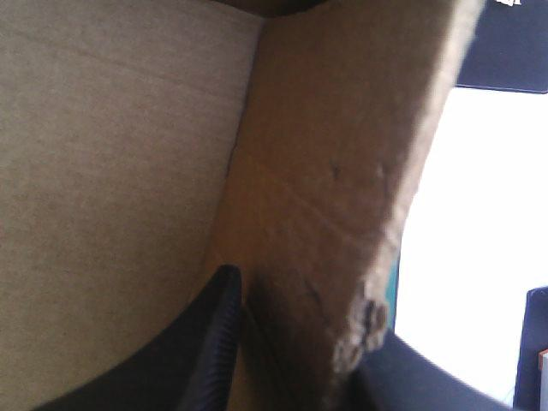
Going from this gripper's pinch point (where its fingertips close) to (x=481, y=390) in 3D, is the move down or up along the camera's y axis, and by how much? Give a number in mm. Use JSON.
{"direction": "down", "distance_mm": 129}

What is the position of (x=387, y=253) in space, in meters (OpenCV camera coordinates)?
(0.020, 0.012, 0.076)

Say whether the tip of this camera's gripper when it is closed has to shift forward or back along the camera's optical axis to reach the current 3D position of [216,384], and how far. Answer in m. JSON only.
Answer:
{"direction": "back", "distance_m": 0.041}

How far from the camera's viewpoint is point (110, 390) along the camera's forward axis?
0.207ft

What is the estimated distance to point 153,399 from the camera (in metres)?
0.060

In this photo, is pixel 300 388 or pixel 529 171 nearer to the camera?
pixel 300 388

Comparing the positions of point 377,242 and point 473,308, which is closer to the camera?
point 377,242

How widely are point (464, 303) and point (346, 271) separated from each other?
0.280 m

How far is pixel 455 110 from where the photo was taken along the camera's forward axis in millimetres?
295

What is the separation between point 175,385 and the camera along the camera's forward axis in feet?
0.212

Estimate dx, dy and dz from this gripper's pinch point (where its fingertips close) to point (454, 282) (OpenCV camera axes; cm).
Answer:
(13.2, 3.9, 19.1)

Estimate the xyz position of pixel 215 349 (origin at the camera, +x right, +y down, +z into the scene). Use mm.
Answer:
(-11, 31, 81)

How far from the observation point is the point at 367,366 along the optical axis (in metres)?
0.073

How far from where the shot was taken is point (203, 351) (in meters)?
0.076

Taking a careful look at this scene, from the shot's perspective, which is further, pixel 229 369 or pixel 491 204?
pixel 491 204

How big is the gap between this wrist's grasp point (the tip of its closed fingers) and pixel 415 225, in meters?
0.198

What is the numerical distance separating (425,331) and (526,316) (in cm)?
10.4

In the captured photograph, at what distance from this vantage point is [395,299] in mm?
294

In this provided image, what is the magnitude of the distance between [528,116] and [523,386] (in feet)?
0.737

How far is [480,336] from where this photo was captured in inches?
12.97

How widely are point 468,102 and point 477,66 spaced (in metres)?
0.025

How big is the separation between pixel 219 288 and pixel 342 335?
0.114 ft

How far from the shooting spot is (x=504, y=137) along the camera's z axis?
0.315 metres

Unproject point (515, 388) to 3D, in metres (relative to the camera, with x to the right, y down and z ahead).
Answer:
(0.201, 0.168, 0.353)
